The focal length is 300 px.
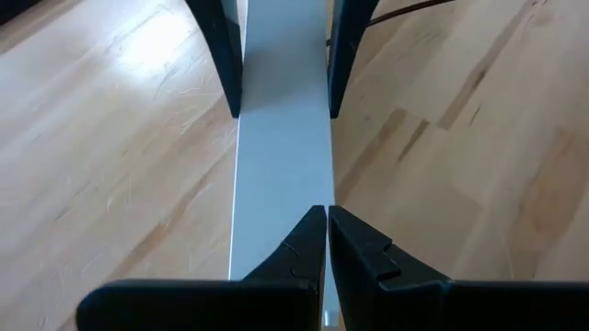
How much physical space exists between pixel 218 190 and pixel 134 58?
7.32 inches

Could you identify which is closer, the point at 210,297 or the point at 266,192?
the point at 210,297

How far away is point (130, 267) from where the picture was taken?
201 mm

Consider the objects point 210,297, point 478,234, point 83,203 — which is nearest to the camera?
point 210,297

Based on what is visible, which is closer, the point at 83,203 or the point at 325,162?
the point at 325,162

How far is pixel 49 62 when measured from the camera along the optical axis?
0.314 meters

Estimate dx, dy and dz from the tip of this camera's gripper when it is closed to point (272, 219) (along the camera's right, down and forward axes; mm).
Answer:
(-21, 5, 28)

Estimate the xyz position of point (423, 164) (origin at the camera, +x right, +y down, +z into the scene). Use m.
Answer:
(0.091, -0.003, 0.214)

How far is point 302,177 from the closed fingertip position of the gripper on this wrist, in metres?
0.038

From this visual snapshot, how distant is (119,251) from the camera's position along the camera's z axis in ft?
0.680

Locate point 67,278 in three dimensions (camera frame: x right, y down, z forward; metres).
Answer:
(-0.157, 0.075, 0.202)

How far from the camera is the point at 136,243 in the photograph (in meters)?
0.209

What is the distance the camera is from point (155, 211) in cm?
21.9

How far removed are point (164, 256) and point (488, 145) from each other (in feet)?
0.796

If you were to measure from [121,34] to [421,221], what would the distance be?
35.3 cm

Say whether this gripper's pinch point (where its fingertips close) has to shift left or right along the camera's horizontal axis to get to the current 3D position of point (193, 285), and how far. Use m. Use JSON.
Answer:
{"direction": "left", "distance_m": 0.022}

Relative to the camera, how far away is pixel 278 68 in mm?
173

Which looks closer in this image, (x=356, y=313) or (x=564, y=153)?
(x=356, y=313)

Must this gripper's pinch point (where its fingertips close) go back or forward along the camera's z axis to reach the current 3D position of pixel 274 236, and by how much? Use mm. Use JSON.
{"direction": "forward", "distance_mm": 25}

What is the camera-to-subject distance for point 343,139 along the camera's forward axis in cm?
23.1

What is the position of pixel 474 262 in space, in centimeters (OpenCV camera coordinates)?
(10.9, 5.8, 18.1)

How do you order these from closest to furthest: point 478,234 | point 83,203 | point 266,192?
1. point 266,192
2. point 478,234
3. point 83,203

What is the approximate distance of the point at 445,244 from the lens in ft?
0.615

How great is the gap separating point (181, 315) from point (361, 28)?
5.76 inches

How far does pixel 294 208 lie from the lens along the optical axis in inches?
5.46

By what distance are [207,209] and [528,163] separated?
0.229m

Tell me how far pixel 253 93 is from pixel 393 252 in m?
0.124
